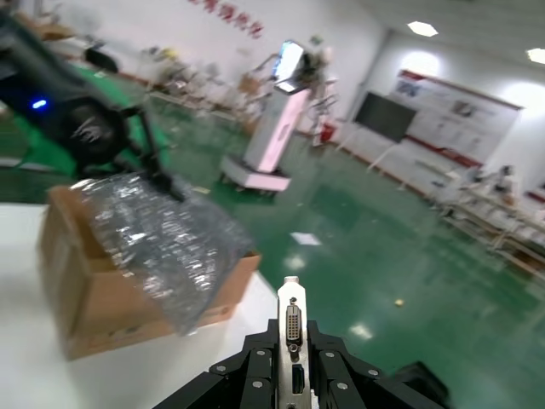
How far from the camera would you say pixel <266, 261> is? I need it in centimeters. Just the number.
252.5
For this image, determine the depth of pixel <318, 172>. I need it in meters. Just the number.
6.037
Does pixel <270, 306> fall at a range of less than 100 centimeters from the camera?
Yes.
